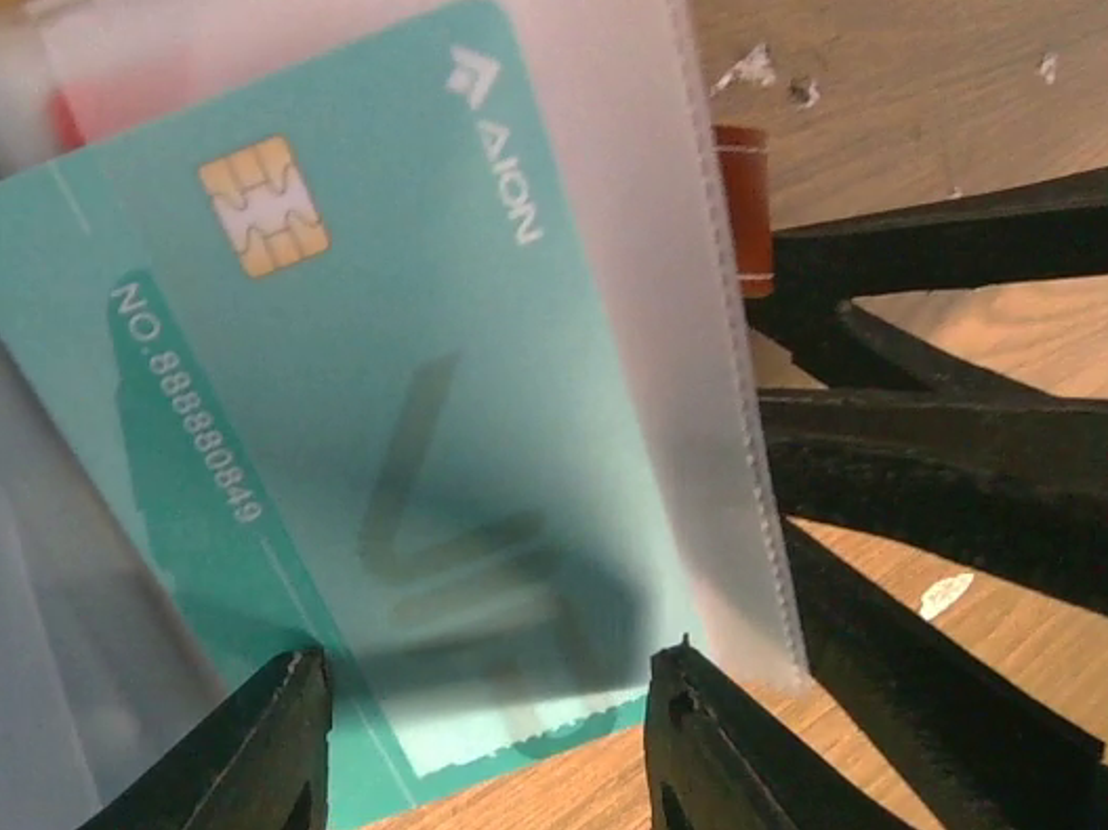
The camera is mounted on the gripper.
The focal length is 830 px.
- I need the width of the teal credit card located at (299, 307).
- Around 54 mm across.
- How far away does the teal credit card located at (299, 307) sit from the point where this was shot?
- It's roughly 78 mm from the lens.
